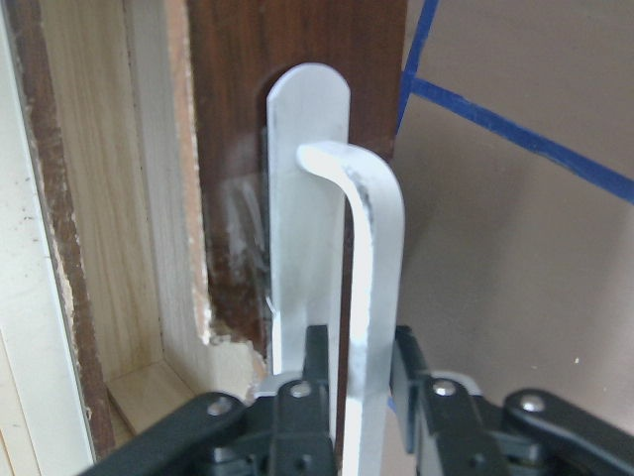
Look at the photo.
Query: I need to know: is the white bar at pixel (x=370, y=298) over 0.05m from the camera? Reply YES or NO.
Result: YES
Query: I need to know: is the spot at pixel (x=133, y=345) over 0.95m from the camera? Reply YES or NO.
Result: NO
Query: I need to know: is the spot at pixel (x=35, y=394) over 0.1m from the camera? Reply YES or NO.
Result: YES
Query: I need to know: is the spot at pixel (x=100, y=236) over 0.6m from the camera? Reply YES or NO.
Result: NO
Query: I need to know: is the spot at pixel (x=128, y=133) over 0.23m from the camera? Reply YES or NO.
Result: YES
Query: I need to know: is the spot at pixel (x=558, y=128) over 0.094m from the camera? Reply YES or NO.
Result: YES
